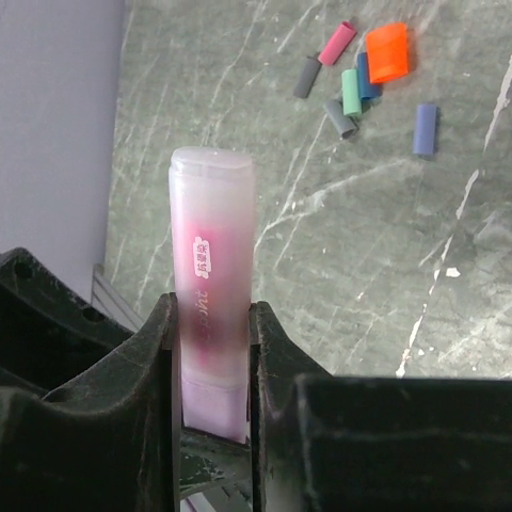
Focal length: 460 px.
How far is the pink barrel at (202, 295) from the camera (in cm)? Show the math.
True size ≈ 2.2 cm
Edge pixels: (176, 295), (250, 295)
Size in pixels = 250 - 176 = 74 px
Depth = focal length * true size / size in pixels = 460 * 2.2 / 74 = 13.7 cm
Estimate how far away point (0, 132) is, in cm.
58.4
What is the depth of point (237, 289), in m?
0.133
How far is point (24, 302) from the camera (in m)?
0.180
